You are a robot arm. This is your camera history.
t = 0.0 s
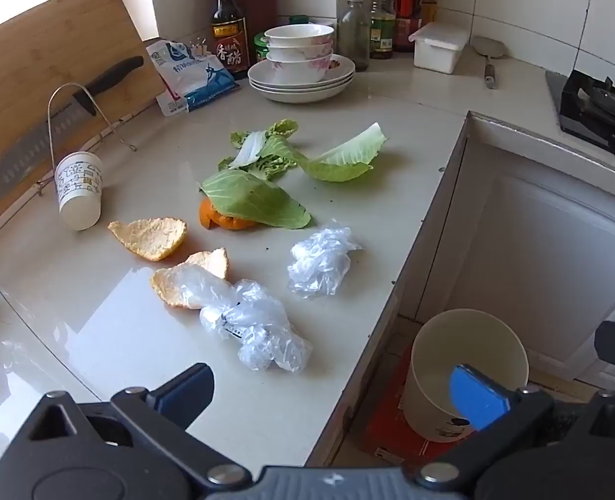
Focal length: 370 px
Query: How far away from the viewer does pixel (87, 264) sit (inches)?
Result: 13.8 inches
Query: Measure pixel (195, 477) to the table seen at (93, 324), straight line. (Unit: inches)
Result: 11.8 inches
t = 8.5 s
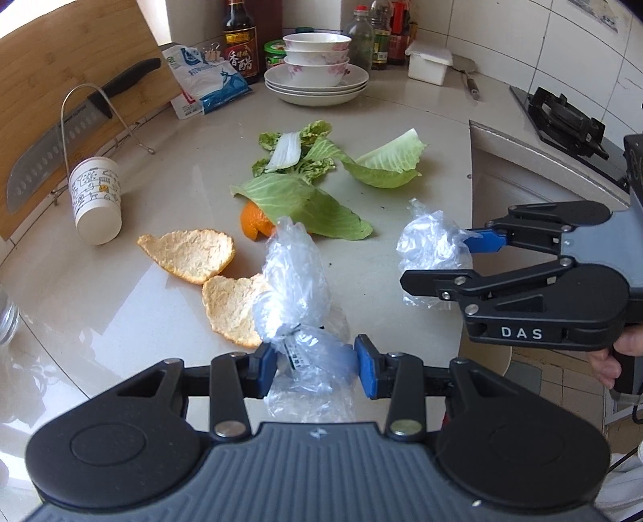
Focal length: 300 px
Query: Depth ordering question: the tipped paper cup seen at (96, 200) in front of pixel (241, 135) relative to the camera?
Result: Yes
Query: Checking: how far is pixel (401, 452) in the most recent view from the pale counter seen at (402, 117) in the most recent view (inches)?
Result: 19.8 inches
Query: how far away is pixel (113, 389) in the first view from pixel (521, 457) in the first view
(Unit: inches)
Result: 11.4 inches
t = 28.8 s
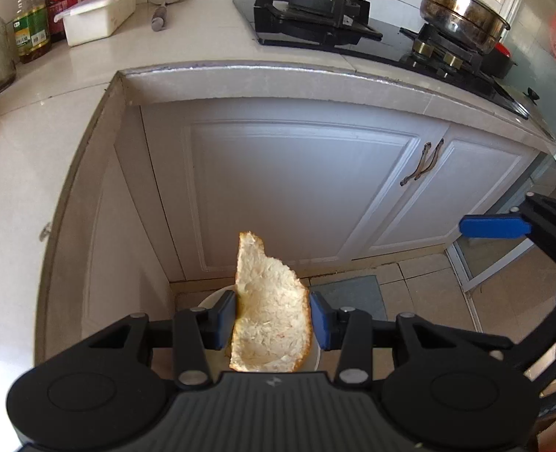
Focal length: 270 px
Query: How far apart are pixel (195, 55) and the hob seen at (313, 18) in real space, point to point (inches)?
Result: 11.1 inches
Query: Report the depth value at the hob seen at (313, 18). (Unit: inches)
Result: 15.9 inches
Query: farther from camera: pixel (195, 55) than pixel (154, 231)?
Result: No
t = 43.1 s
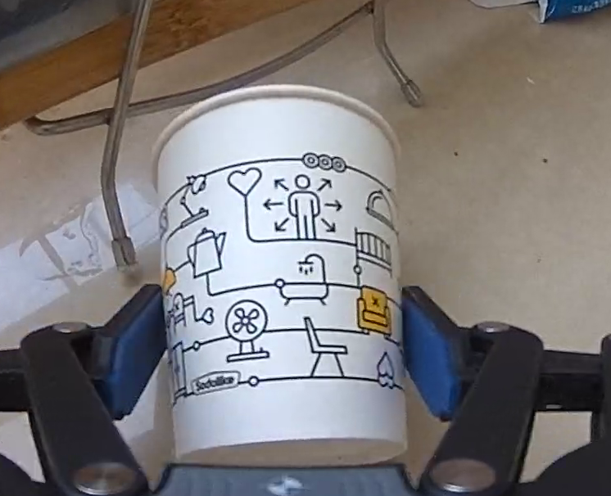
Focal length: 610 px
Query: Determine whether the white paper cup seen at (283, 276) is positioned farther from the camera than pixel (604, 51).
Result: No
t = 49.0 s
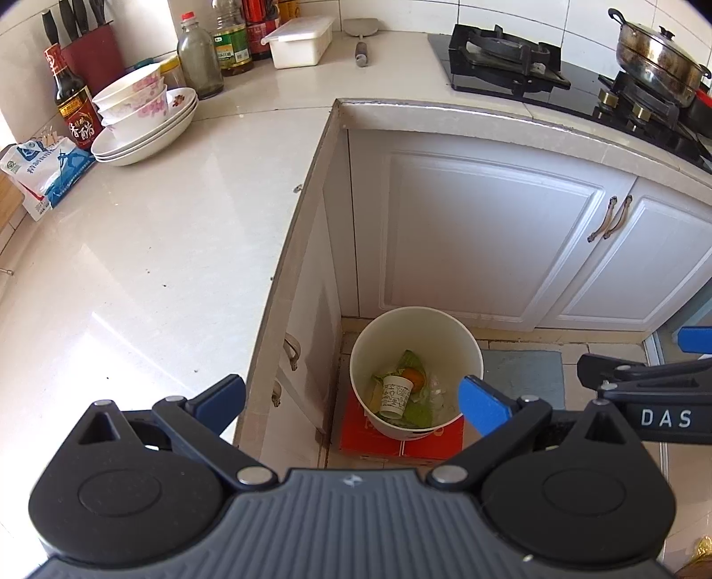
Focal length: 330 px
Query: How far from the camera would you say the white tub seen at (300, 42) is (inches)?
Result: 18.5 inches
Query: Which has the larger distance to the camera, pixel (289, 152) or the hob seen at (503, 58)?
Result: The hob seen at (503, 58)
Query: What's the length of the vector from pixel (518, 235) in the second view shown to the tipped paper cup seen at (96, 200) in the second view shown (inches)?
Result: 14.4 inches
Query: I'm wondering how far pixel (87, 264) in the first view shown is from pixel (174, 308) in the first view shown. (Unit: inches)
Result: 5.6 inches
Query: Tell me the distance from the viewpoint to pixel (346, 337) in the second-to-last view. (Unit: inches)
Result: 4.8 inches
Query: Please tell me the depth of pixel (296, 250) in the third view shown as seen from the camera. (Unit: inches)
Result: 32.6 inches
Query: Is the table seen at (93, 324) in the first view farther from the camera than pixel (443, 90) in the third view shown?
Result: No
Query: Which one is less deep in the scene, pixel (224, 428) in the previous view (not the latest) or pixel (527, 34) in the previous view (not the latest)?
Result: Pixel (224, 428) in the previous view (not the latest)
